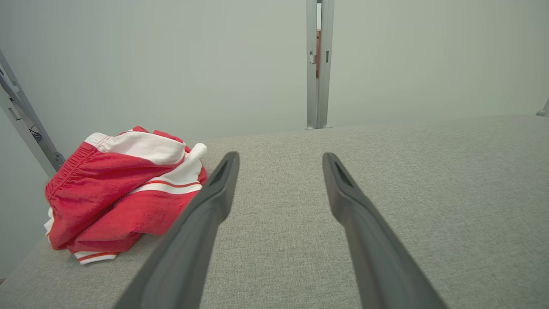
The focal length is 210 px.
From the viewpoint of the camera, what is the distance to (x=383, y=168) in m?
0.316

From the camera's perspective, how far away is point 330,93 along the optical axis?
73.9 centimetres

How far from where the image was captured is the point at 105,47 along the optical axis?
2.059 feet

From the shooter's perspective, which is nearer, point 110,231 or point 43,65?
point 110,231

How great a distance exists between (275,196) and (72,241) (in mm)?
231

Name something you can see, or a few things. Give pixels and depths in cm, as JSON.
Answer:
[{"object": "garment", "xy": [125, 191], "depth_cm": 22.3}]

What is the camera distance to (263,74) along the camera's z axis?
0.696m

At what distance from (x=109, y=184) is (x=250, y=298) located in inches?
7.17

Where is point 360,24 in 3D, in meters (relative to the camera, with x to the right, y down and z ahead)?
(0.266, -0.380, 0.638)

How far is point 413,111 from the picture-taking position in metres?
0.788

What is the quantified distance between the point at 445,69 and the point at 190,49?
86.7cm

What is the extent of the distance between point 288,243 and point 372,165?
0.188 metres

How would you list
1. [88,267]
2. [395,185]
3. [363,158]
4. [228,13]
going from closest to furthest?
1. [88,267]
2. [395,185]
3. [363,158]
4. [228,13]

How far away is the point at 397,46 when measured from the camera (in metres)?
0.674

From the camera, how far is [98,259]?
217 millimetres

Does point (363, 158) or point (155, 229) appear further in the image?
point (363, 158)

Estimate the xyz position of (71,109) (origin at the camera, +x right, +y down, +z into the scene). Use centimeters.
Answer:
(-71.5, -13.4, 71.0)

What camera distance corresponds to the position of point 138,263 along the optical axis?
21.8 centimetres
